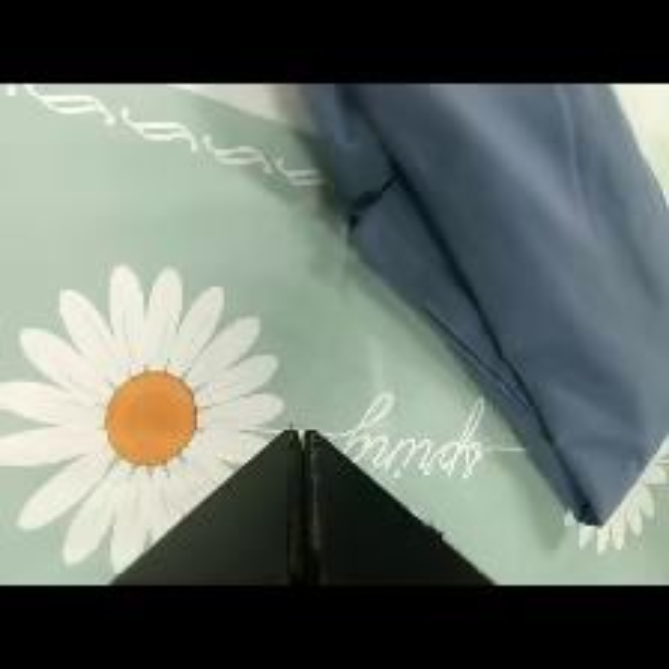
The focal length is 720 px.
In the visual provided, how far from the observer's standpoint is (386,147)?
31.7 cm

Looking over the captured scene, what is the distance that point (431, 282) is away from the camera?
360 mm

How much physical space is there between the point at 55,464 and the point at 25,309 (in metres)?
0.06

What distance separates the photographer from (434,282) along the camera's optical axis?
0.36 metres

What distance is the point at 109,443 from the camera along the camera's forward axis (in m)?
0.28

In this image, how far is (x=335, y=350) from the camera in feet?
1.09

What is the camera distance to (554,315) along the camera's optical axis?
0.35 metres

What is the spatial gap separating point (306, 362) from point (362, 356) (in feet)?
0.10

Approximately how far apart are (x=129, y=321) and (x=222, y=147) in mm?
82

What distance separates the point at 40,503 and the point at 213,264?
114mm

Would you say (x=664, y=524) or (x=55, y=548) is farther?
(x=664, y=524)

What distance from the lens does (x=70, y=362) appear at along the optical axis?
0.27m

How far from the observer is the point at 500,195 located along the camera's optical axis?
0.32 m

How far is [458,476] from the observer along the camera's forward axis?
0.38 m

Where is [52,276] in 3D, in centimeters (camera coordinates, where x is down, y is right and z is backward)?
(-2.6, -9.4, -26.1)

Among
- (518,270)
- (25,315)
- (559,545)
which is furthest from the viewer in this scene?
(559,545)

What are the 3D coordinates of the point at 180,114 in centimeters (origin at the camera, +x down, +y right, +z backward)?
(-9.2, -5.2, -28.5)

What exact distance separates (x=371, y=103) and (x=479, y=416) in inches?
6.91

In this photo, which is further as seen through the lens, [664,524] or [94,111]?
[664,524]

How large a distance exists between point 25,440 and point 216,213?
11.6 cm

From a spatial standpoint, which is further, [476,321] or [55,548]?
[476,321]

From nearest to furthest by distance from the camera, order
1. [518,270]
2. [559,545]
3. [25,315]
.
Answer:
1. [25,315]
2. [518,270]
3. [559,545]

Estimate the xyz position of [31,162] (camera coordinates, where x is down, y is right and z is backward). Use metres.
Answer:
(-0.066, -0.100, -0.256)
